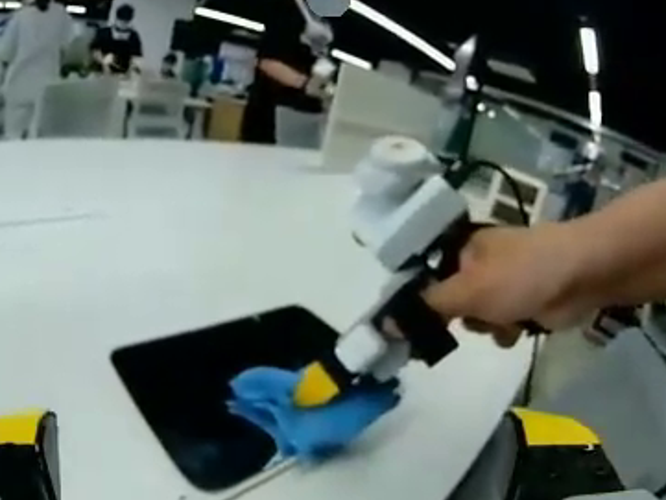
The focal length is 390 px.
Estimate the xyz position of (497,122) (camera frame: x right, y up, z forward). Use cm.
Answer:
(214.7, 158.2, 452.0)

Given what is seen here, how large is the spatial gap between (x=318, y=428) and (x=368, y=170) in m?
0.178

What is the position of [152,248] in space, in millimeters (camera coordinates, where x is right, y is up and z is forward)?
(-240, 2, 484)

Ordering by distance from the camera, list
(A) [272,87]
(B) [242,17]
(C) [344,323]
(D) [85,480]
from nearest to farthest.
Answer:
(D) [85,480] → (C) [344,323] → (A) [272,87] → (B) [242,17]

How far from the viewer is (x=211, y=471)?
0.719 feet

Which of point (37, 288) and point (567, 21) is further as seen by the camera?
point (567, 21)

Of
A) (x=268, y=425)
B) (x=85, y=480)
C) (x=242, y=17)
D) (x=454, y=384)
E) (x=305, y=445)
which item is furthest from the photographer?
(x=242, y=17)

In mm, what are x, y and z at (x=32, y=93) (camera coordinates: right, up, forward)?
(-1772, 962, 1700)

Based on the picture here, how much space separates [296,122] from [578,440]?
1729mm

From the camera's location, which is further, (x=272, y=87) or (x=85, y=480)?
(x=272, y=87)

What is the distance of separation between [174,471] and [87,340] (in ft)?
0.503

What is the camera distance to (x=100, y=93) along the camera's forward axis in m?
1.555

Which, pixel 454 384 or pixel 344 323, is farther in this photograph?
pixel 344 323

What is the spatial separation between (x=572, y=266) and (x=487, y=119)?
16.501ft

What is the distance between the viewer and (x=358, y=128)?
1.277m

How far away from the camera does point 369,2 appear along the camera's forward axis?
4518mm

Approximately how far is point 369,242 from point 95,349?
24.5 cm

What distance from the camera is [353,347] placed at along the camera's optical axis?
0.791ft

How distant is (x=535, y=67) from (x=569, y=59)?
549 millimetres

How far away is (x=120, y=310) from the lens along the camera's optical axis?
345 mm

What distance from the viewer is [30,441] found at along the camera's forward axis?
69 millimetres

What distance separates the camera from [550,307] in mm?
199

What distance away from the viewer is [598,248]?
176 millimetres
